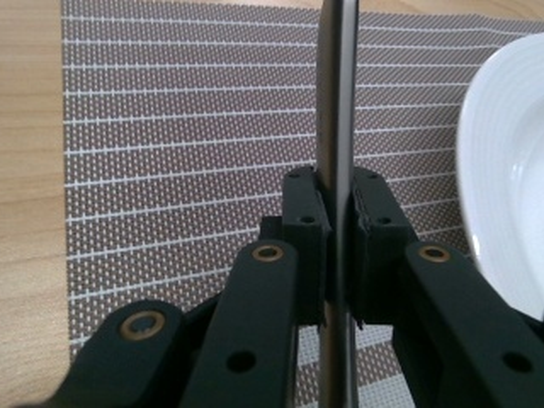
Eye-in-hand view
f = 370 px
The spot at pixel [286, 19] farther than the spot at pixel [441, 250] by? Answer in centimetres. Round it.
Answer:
roughly 11 centimetres
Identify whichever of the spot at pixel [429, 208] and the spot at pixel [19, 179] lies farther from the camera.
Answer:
the spot at pixel [429, 208]
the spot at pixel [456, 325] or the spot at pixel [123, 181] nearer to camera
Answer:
the spot at pixel [456, 325]
